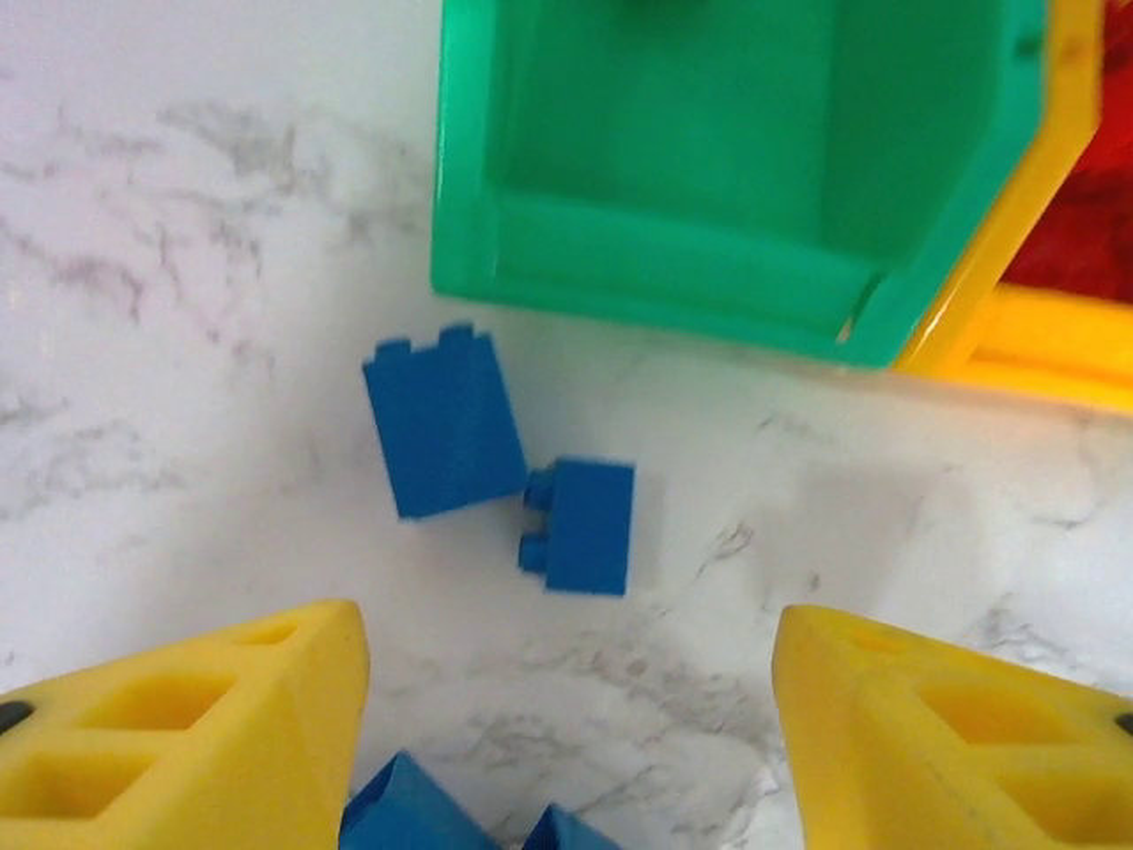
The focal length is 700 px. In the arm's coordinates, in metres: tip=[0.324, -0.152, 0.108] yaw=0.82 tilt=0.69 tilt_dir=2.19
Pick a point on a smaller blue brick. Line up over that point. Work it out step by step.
Smaller blue brick: pixel (581, 523)
Where the gripper would land: (515, 584)
Offset right in the image ≈ 0.013 m
Offset up in the image ≈ 0.016 m
Image right, in the arm's axes = (cos(yaw), sin(yaw)) = (cos(0.82), sin(0.82)) = (0.682, 0.731)
Image up, in the arm's axes = (-sin(yaw), cos(yaw)) = (-0.731, 0.682)
Move = offset right * image right + offset up * image up = 0.013 * (0.682, 0.731) + 0.016 * (-0.731, 0.682) = (-0.003, 0.020) m
New position = tip + move = (0.324, -0.152) + (-0.003, 0.020) = (0.321, -0.132) m
Distance to move = sqrt((-0.003)^2 + 0.020^2) = 0.02022 m
Lined up before the move (within 0.02 m)? 0.02022 >= 0.02, so no
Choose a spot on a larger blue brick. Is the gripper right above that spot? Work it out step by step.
Larger blue brick: pixel (441, 425)
Where the gripper would land: (515, 584)
Offset right in the image ≈ -0.021 m
Offset up in the image ≈ 0.038 m
Image right, in the arm's axes = (cos(yaw), sin(yaw)) = (cos(0.82), sin(0.82)) = (0.682, 0.731)
Image up, in the arm's axes = (-sin(yaw), cos(yaw)) = (-0.731, 0.682)
Move = offset right * image right + offset up * image up = -0.021 * (0.682, 0.731) + 0.038 * (-0.731, 0.682) = (-0.042, 0.011) m
New position = tip + move = (0.324, -0.152) + (-0.042, 0.011) = (0.282, -0.141) m
Distance to move = sqrt((-0.042)^2 + 0.011^2) = 0.043 m
Lined up (within 0.02 m)? 0.043 >= 0.02, so no
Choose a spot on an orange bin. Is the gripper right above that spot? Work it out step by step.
Orange bin: pixel (1025, 337)
Where the gripper would land: (515, 584)
Offset right in the image ≈ 0.124 m
Offset up in the image ≈ 0.064 m
Image right, in the arm's axes = (cos(yaw), sin(yaw)) = (cos(0.82), sin(0.82)) = (0.682, 0.731)
Image up, in the arm's axes = (-sin(yaw), cos(yaw)) = (-0.731, 0.682)
Move = offset right * image right + offset up * image up = 0.124 * (0.682, 0.731) + 0.064 * (-0.731, 0.682) = (0.038, 0.134) m
New position = tip + move = (0.324, -0.152) + (0.038, 0.134) = (0.362, -0.018) m
Distance to move = sqrt(0.038^2 + 0.134^2) = 0.139 m
Lined up (within 0.02 m)? 0.139 >= 0.02, so no
